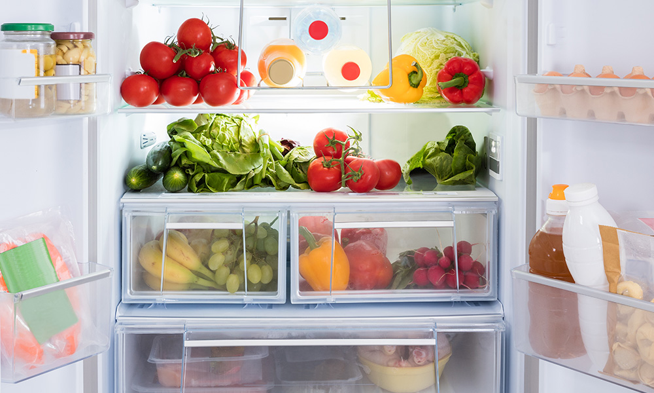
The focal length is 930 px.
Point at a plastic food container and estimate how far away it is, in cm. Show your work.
Pixel: (205, 364)
Edge pixels: (148, 360), (261, 367)
Apparent size = sqrt((261 - 148)^2 + (367 - 360)^2) = 113 px
Physical size ≈ 20.2 cm
Depth = focal length * physical size / apparent size = 930 * 20.2 / 113 = 166.2 cm
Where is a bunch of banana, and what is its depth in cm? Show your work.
Pixel: (174, 262)
Edge pixels: (140, 249), (223, 287)
Apparent size = sqrt((223 - 140)^2 + (287 - 249)^2) = 91 px
Physical size ≈ 16.4 cm
Depth = focal length * physical size / apparent size = 930 * 16.4 / 91 = 167.6 cm
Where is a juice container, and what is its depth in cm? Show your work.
Pixel: (551, 299)
Edge pixels: (552, 187), (555, 358)
Apparent size = sqrt((555 - 552)^2 + (358 - 187)^2) = 171 px
Physical size ≈ 25.4 cm
Depth = focal length * physical size / apparent size = 930 * 25.4 / 171 = 138.1 cm
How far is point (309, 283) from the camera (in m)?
1.695
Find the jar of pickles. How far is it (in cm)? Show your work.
Pixel: (74, 65)
Edge pixels: (73, 32), (76, 113)
Apparent size = sqrt((76 - 73)^2 + (113 - 32)^2) = 81 px
Physical size ≈ 12.1 cm
Depth = focal length * physical size / apparent size = 930 * 12.1 / 81 = 138.9 cm
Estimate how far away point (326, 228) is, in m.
1.690
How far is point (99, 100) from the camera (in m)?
1.418
